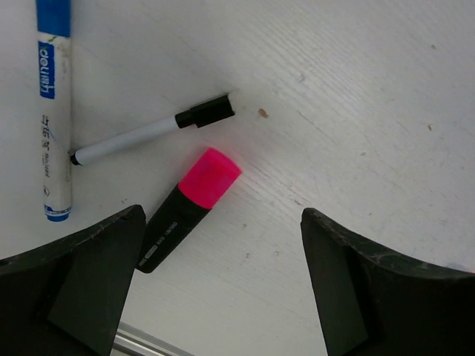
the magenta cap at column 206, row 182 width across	2.5cm
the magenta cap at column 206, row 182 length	3.5cm
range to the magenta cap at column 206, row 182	17.8cm
